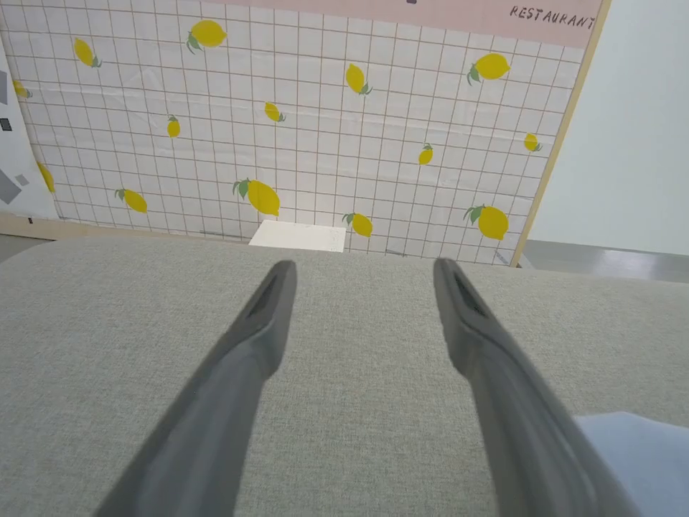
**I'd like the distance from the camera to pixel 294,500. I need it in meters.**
0.180 meters.

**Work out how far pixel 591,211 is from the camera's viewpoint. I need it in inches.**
41.0 inches.

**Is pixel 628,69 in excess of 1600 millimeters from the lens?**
No.

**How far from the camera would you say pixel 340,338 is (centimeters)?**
27.6 centimeters.

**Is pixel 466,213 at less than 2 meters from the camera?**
Yes.

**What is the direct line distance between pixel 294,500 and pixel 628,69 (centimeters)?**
115.5 centimeters.

